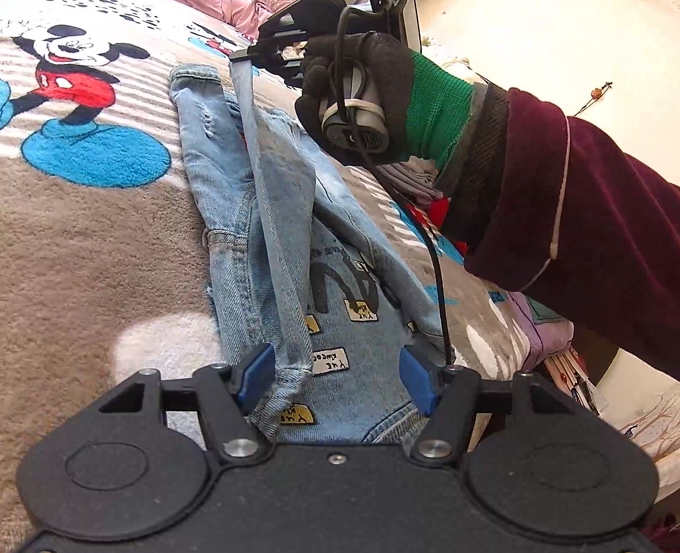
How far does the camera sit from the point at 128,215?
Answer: 150 mm
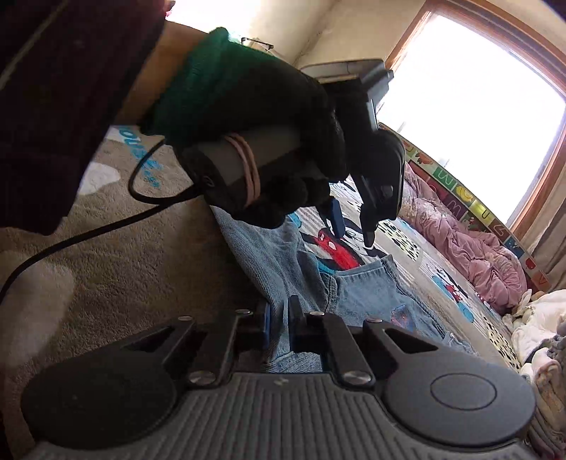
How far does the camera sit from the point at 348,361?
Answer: 62 mm
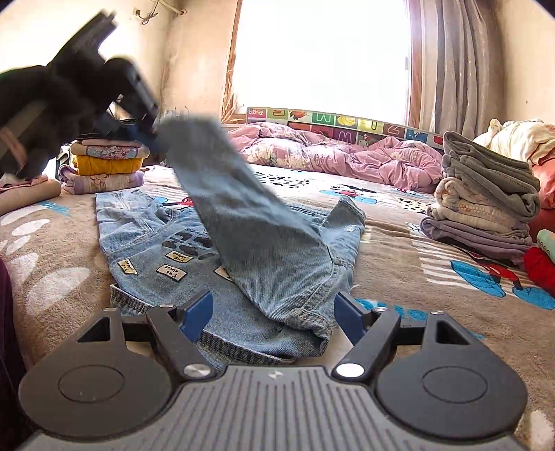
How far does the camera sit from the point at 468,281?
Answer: 277 mm
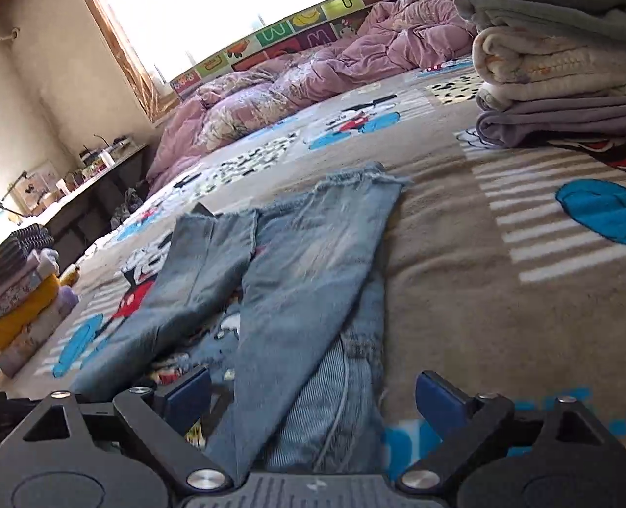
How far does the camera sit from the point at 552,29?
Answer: 255 mm
